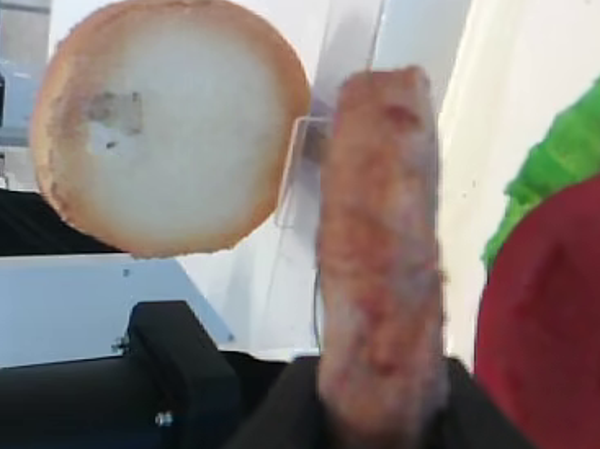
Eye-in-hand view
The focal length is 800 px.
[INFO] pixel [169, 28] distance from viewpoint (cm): 26
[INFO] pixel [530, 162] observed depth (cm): 18
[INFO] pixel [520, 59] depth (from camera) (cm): 21
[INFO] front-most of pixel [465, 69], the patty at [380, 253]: patty at [380, 253]
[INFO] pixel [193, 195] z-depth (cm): 29
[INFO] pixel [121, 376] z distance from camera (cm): 44
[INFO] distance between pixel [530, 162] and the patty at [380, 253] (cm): 9
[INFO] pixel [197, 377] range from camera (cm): 41
